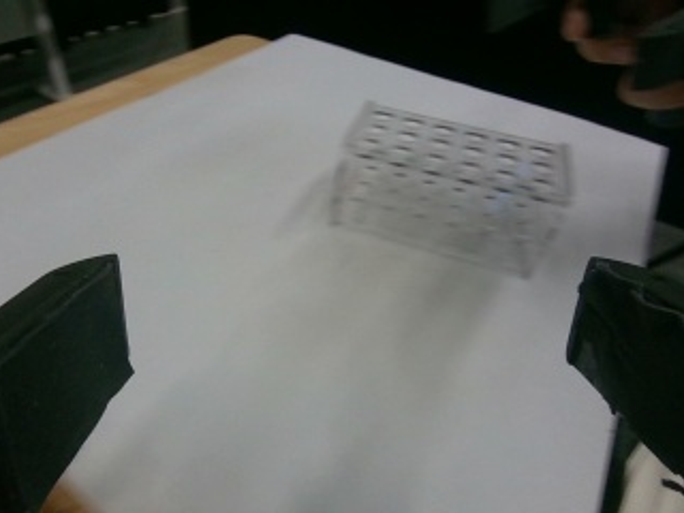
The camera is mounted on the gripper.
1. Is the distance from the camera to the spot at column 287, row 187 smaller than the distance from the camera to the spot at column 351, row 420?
No.
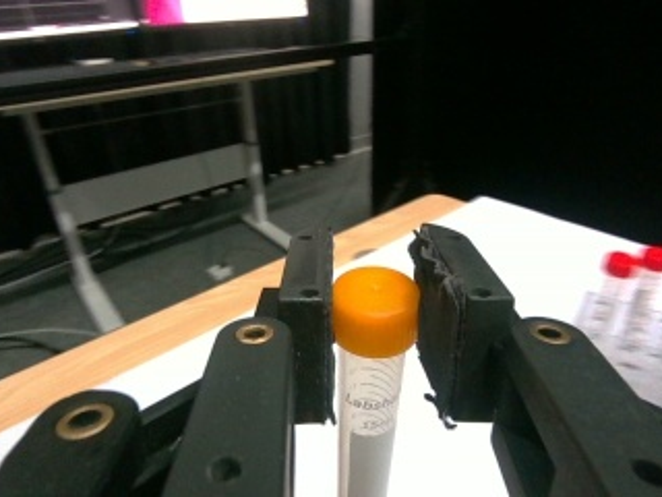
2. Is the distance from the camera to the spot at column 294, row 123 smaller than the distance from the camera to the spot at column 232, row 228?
No.
